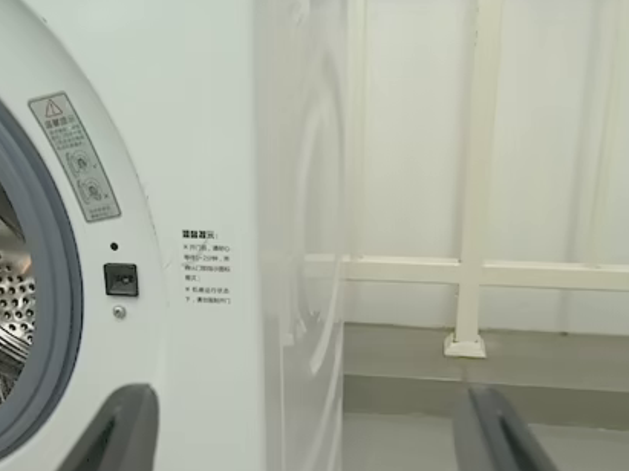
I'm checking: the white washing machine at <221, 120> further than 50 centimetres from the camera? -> No.
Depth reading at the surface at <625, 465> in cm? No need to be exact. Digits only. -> 110
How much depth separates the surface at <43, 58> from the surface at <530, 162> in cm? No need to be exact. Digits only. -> 84
